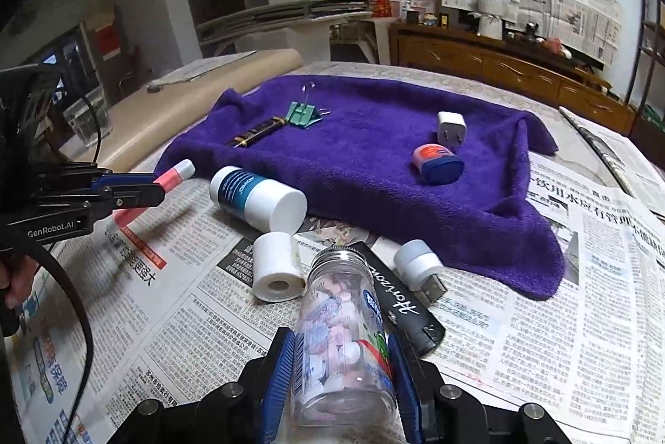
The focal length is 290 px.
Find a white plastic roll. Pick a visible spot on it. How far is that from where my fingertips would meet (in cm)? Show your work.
Where the fingertips would meet: pixel (344, 343), depth ~ 12.9 cm
White plastic roll: pixel (276, 273), depth ~ 14.8 cm
Ahead = object depth - fingertip depth = 14.8 - 12.9 = 1.9 cm
Right of the fingertips ~ -3.5 cm
Down from the fingertips ~ -3.2 cm
Straight-line distance = sqrt(ahead**2 + right**2 + down**2) = sqrt(1.9**2 + (-3.5)**2 + (-3.2)**2) = 5.1 cm
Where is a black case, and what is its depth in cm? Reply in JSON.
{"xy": [401, 305], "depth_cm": 14.5}
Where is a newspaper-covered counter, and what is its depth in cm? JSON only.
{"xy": [569, 319], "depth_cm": 13.9}
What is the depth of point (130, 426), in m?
0.052
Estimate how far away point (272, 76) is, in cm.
47.3
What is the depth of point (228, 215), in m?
0.219
